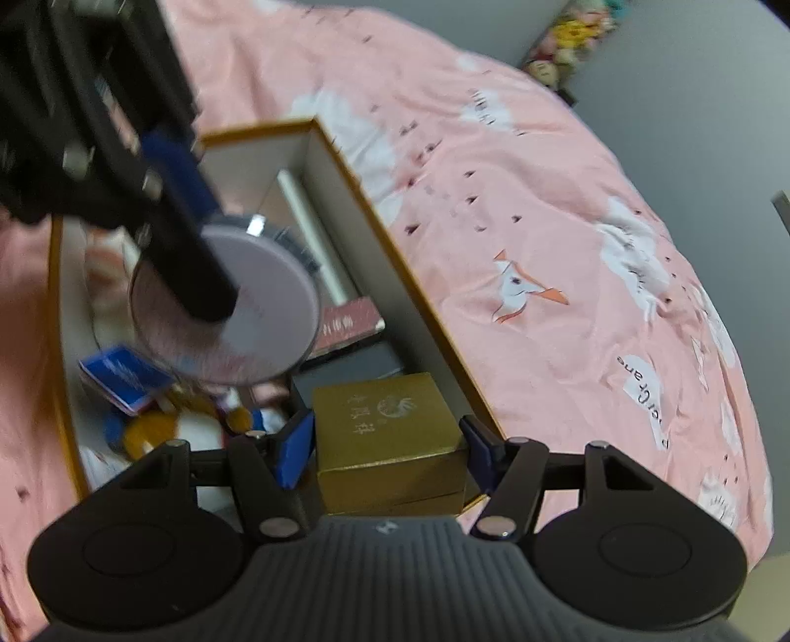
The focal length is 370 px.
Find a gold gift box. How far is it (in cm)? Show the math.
Location: (390, 447)
Edges: (316, 451), (465, 442)
Size in pixels = sqrt((465 - 316)^2 + (451 - 442)^2) = 149 px
Real size: about 4.8 cm
Distance from the camera = focal length * real size / size in pixels = 370 * 4.8 / 149 = 11.9 cm
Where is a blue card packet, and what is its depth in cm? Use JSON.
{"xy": [130, 382], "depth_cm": 16.4}
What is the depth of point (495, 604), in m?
0.038
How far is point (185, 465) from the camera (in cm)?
7.3
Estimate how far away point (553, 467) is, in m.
0.082
